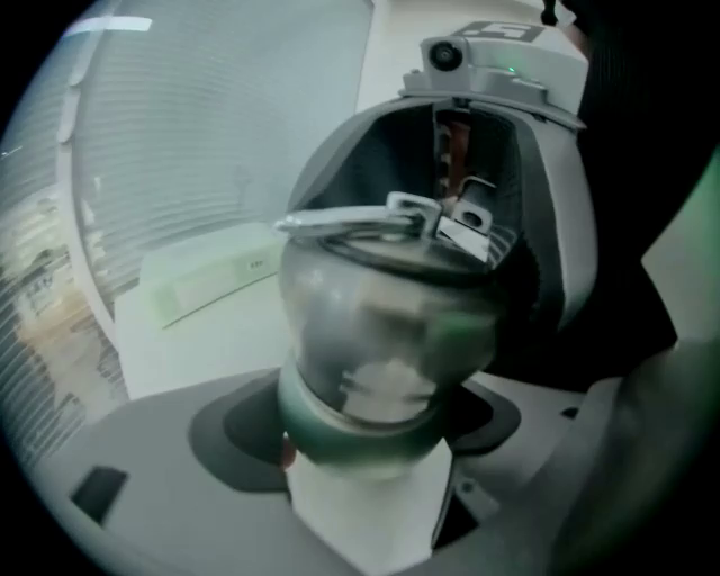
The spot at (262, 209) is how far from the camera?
approx. 49.4 centimetres
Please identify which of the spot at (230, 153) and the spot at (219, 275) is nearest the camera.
the spot at (219, 275)
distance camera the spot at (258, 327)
approx. 18.1 centimetres
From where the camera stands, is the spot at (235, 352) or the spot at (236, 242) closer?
the spot at (235, 352)
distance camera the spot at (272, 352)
approx. 15.7 centimetres
